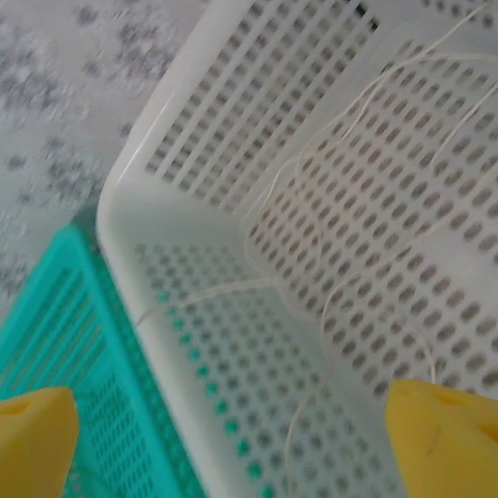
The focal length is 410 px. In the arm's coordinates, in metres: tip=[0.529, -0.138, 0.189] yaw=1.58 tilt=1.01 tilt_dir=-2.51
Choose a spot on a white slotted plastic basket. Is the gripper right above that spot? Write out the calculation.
White slotted plastic basket: pixel (267, 70)
Where the gripper would land: (445, 386)
Error right in the image ≈ -0.055 m
Error up in the image ≈ 0.194 m
Image right, in the arm's axes = (cos(yaw), sin(yaw)) = (cos(1.58), sin(1.58)) = (-0.009, 1.000)
Image up, in the arm's axes = (-sin(yaw), cos(yaw)) = (-1.000, -0.009)
Move = error right * image right + error up * image up = -0.055 * (-0.009, 1.000) + 0.194 * (-1.000, -0.009) = (-0.194, -0.057) m
New position = tip + move = (0.529, -0.138) + (-0.194, -0.057) = (0.335, -0.195) m
Distance to move = sqrt((-0.194)^2 + (-0.057)^2) = 0.202 m
Lined up (within 0.02 m)? 0.202 >= 0.02, so no
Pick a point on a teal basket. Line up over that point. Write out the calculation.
Teal basket: pixel (65, 334)
Where the gripper would land: (445, 386)
Error right in the image ≈ -0.306 m
Error up in the image ≈ 0.049 m
Image right, in the arm's axes = (cos(yaw), sin(yaw)) = (cos(1.58), sin(1.58)) = (-0.009, 1.000)
Image up, in the arm's axes = (-sin(yaw), cos(yaw)) = (-1.000, -0.009)
Move = error right * image right + error up * image up = -0.306 * (-0.009, 1.000) + 0.049 * (-1.000, -0.009) = (-0.046, -0.306) m
New position = tip + move = (0.529, -0.138) + (-0.046, -0.306) = (0.483, -0.444) m
Distance to move = sqrt((-0.046)^2 + (-0.306)^2) = 0.309 m
Already lined up (within 0.02 m)? 0.309 >= 0.02, so no
